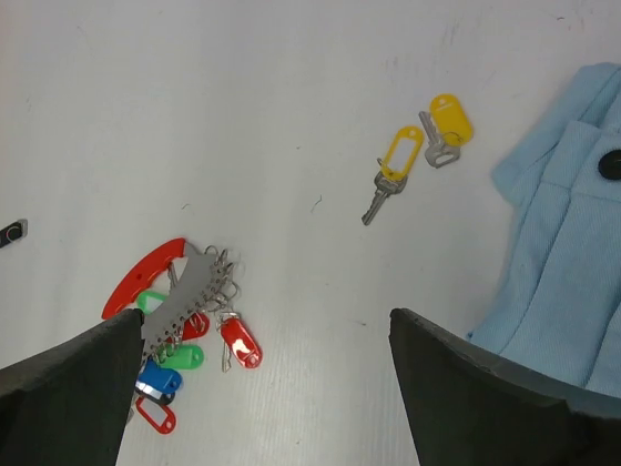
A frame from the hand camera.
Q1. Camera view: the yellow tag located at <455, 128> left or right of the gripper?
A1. Right

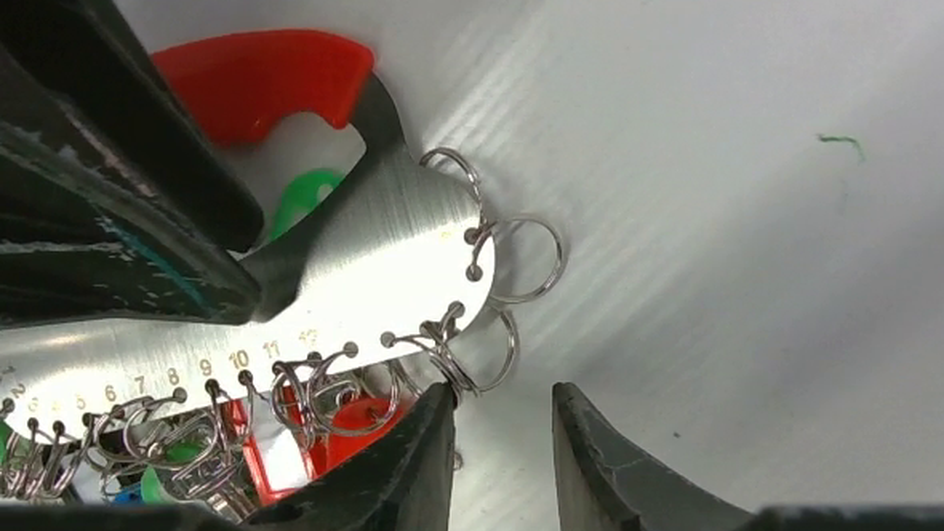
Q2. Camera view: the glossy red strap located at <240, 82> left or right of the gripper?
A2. Left

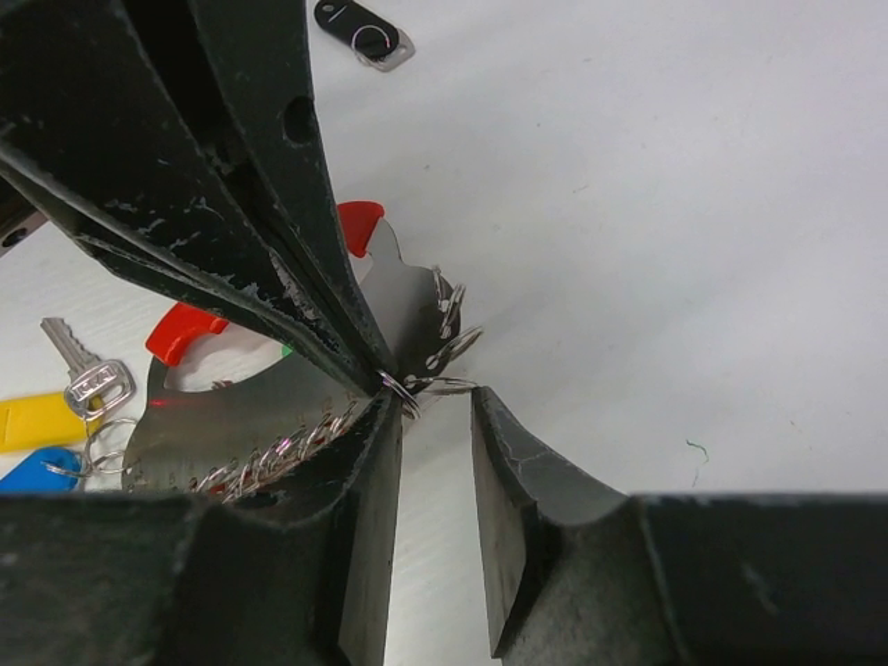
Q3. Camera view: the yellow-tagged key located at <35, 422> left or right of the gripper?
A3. Left

